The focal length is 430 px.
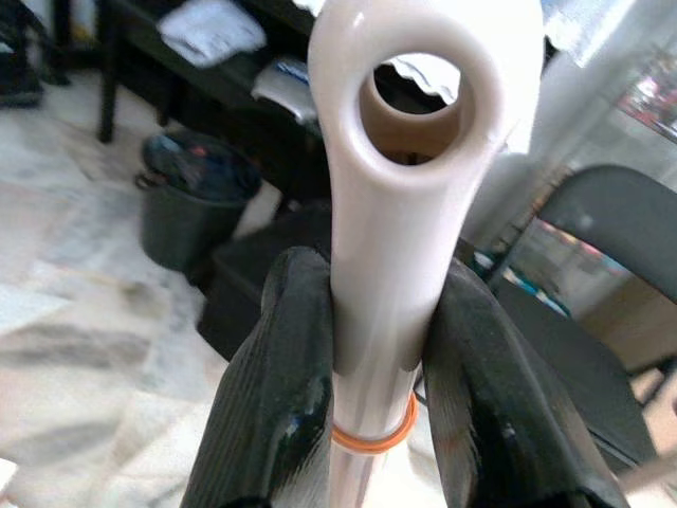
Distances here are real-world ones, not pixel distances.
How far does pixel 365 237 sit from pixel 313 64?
0.026 meters

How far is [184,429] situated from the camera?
2.902ft

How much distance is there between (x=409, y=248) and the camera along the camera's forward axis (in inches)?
2.64

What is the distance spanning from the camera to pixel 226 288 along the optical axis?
0.922m

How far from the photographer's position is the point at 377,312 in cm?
7.6

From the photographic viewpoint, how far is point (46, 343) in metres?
0.890

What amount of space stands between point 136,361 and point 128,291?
0.637ft

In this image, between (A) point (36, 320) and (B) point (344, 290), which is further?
(A) point (36, 320)

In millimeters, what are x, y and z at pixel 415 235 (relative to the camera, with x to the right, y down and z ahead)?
(11, -3, 66)

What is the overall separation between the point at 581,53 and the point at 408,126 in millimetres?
1317

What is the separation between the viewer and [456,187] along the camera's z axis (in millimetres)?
62

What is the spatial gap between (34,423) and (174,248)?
461mm

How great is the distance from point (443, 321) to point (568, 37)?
4.130 ft

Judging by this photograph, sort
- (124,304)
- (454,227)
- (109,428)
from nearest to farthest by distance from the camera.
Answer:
(454,227) → (109,428) → (124,304)

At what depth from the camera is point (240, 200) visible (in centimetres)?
106.5

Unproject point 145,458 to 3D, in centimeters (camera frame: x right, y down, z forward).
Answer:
(-37.7, 39.5, 82.1)

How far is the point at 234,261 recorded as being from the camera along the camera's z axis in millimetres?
908

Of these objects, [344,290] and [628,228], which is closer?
[344,290]

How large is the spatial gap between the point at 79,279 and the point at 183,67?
1.904 ft

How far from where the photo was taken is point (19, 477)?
2.389ft

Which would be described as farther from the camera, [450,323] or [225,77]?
[225,77]

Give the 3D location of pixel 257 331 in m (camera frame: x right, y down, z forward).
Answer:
(-0.014, 0.013, 0.073)

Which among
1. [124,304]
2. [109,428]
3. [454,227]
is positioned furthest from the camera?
[124,304]
